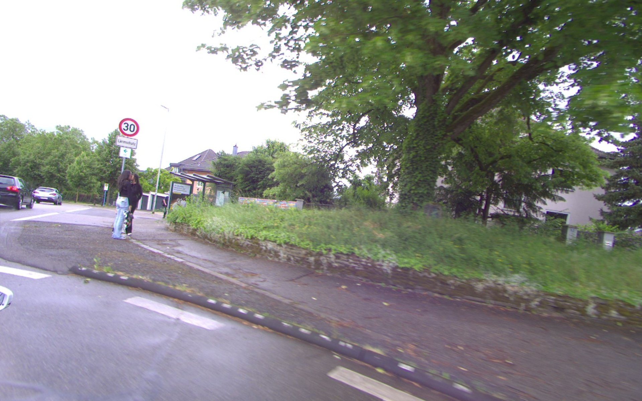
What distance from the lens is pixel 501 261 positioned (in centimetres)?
603

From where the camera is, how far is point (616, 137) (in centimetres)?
391

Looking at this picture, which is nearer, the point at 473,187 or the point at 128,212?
the point at 128,212

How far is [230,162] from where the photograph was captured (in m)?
21.0

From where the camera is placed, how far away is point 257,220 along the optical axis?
9.21 meters

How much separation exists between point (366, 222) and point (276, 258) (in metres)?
2.51

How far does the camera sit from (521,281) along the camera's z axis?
585 cm

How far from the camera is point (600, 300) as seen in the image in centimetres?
550

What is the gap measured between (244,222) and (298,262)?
2500mm

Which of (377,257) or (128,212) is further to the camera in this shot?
(128,212)

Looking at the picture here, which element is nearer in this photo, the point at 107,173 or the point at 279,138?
the point at 279,138

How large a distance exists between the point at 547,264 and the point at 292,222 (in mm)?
5629

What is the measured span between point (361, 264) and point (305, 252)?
4.05 feet

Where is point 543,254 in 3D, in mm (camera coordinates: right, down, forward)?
(4217, 826, 6303)

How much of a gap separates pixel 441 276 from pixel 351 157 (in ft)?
29.0

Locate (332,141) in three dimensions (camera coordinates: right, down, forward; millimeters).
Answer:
(438, -2746, 13823)

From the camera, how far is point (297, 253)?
23.6ft

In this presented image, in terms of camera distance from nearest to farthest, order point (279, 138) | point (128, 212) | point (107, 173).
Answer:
point (128, 212), point (279, 138), point (107, 173)

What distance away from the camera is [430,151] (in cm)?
969

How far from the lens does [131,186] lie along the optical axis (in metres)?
8.62

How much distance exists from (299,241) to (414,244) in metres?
2.49

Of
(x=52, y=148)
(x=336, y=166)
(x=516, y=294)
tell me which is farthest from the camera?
(x=52, y=148)

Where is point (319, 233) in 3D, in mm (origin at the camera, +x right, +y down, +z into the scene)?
(-80, 537, 7611)
